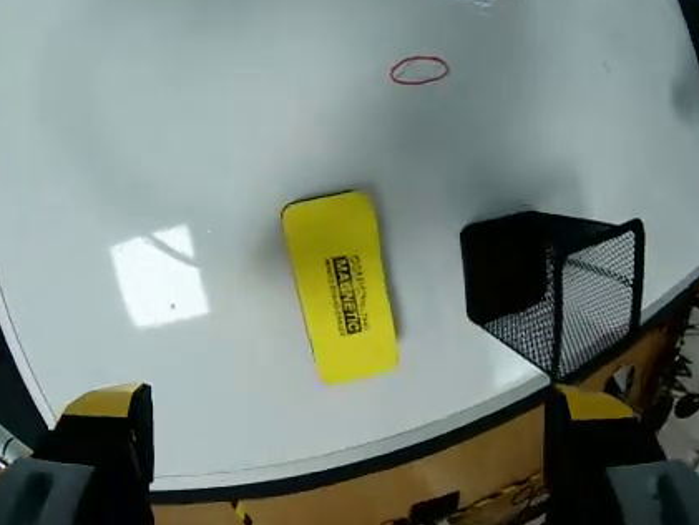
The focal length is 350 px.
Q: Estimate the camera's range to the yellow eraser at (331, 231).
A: 18.3 cm
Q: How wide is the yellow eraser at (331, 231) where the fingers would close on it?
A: 4.7 cm
